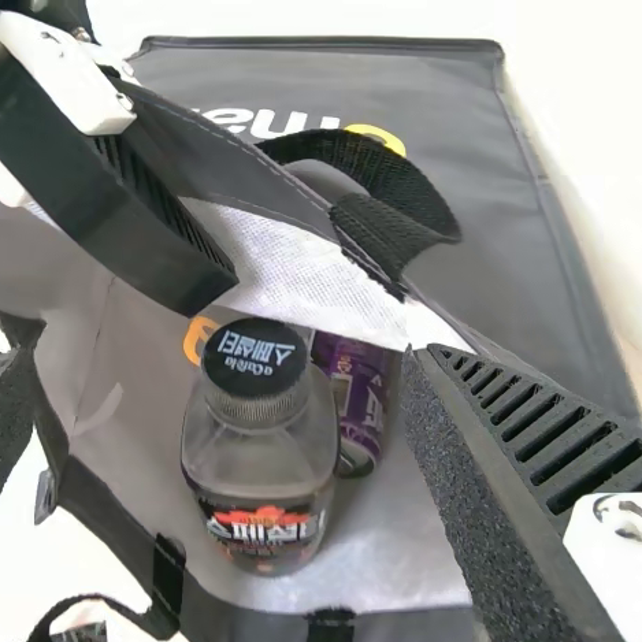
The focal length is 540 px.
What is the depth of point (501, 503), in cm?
6.9
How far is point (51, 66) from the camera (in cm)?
13.7
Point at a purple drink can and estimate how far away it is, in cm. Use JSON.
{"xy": [355, 366], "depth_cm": 30.9}
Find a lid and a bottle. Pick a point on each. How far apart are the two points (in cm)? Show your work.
Lid: at (255, 359), depth ~ 19.8 cm
Bottle: at (260, 423), depth ~ 19.9 cm
Difference across the image ~ 2.4 cm
Depth difference = 19.9 - 19.8 = 0.1 cm
Straight-line distance = sqrt(difference across the image**2 + depth difference**2) = sqrt(2.4**2 + 0.1**2) = 2.4 cm
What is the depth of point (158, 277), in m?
0.165
